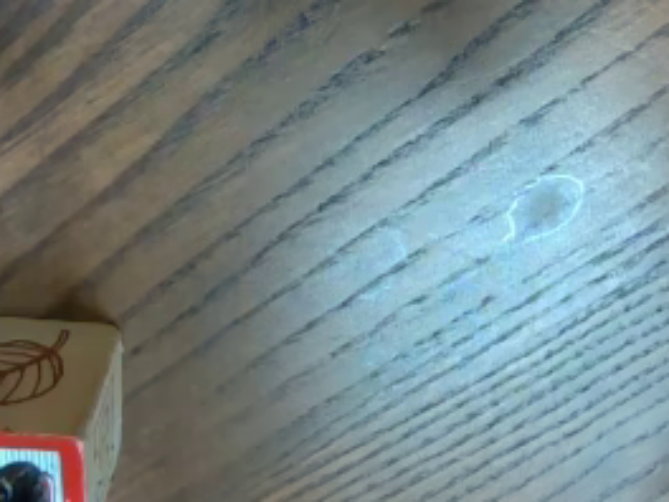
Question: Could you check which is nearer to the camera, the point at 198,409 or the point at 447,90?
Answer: the point at 447,90

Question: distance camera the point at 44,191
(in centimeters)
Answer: about 14.4 cm

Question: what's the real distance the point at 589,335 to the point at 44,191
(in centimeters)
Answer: about 10.6 cm

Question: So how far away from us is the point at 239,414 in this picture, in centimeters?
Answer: about 16.9 cm

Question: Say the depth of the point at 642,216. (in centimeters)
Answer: about 15.0 cm

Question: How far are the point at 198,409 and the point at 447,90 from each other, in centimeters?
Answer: about 8.0 cm

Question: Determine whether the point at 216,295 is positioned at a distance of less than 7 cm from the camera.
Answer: nope

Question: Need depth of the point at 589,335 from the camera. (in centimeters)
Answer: about 16.3 cm

